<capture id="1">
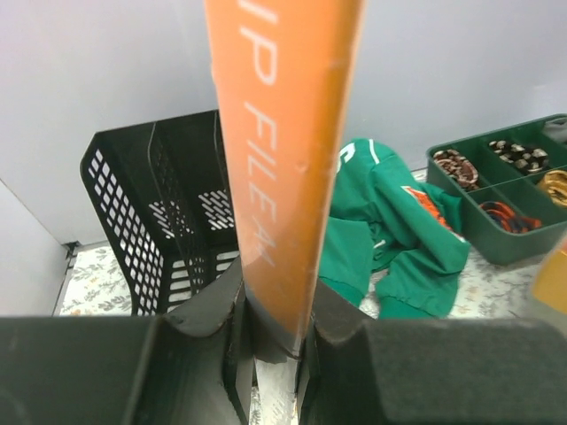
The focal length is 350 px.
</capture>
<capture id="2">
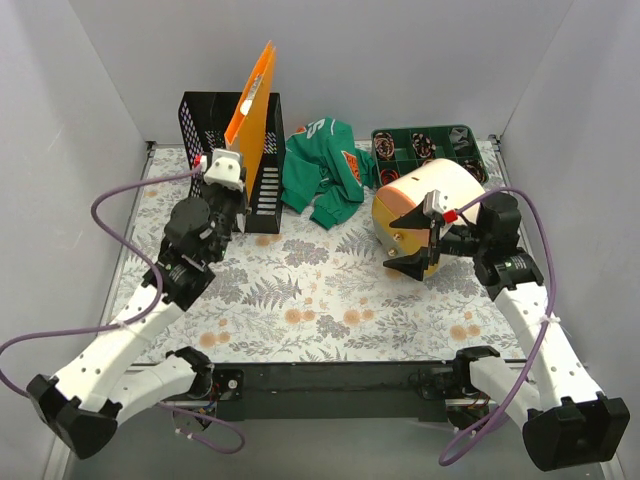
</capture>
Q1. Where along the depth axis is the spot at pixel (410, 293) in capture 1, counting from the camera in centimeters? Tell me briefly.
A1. 49.6 centimetres.

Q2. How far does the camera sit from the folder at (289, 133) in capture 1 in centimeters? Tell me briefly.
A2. Roughly 5.2 centimetres.

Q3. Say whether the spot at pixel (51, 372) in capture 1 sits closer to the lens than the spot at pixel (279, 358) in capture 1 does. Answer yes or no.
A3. Yes.

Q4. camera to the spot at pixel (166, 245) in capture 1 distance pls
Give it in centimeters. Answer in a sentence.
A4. That's 61.8 centimetres.

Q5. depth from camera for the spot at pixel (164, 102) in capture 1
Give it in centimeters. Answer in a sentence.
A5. The spot at pixel (164, 102) in capture 1 sits about 55.1 centimetres away.

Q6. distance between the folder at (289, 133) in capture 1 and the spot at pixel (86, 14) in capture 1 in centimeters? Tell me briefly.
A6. Around 53.5 centimetres.

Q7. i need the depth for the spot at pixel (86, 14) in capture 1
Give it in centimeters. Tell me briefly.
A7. 45.1 centimetres.

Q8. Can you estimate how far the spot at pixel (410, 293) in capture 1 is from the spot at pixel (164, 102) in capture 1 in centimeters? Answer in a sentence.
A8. That's roughly 47.6 centimetres.

